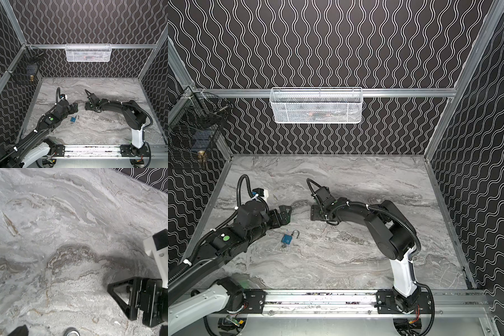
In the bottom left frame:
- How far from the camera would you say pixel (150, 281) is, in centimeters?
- roughly 20.2 cm
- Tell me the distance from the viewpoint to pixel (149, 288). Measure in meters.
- roughly 0.199 m
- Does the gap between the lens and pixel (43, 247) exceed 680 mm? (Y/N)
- N
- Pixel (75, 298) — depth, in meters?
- roughly 0.273 m
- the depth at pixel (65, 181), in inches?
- roughly 15.2 in
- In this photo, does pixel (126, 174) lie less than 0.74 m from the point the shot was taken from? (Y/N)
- Y
